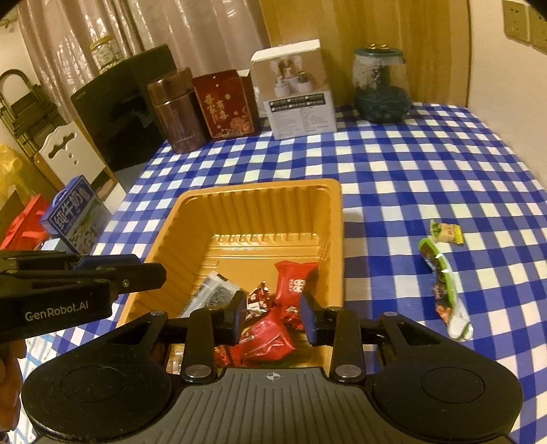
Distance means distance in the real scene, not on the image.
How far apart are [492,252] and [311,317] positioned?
293 millimetres

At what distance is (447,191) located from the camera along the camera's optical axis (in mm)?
317

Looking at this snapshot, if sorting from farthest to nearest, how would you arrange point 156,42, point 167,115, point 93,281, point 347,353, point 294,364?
1. point 156,42
2. point 167,115
3. point 294,364
4. point 93,281
5. point 347,353

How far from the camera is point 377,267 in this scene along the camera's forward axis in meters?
0.271

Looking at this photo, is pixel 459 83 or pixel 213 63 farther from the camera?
pixel 213 63

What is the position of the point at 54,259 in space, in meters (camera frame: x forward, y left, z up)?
(0.138, 0.162, -0.016)

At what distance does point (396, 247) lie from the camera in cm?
28.2

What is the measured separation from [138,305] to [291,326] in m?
0.160

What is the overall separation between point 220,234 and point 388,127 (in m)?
0.399

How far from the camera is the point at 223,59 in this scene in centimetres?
120.0

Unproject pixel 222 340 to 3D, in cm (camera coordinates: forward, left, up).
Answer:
(9.3, 2.0, -4.0)

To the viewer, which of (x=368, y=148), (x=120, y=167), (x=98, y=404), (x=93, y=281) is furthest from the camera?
(x=120, y=167)

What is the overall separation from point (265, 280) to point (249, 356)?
104 mm

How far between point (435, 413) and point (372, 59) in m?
0.527

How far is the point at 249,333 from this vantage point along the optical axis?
227mm

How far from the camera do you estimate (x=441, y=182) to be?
1.089 feet

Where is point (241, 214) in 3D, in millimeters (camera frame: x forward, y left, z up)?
(335, 40, 29)

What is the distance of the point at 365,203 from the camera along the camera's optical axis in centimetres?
34.1

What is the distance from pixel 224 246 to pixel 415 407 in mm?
324

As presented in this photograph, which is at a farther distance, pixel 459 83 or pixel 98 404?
pixel 459 83

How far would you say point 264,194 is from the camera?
12.24 inches

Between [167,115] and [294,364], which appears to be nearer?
[294,364]

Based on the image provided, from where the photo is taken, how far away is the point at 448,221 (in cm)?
28.5
